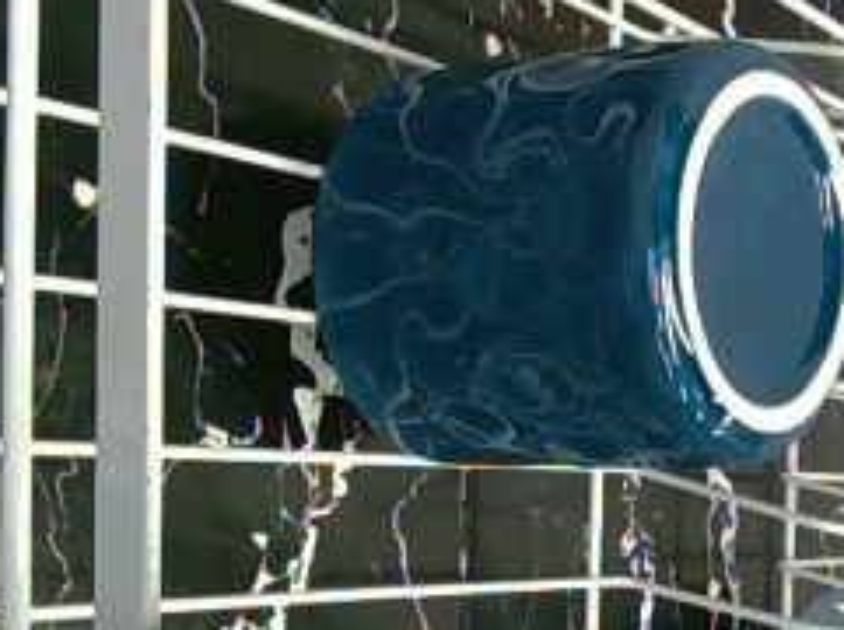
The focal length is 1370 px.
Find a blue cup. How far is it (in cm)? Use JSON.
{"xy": [583, 253], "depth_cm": 24.8}
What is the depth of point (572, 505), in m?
0.399
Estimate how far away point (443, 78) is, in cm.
29.1
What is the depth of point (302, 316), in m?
0.311
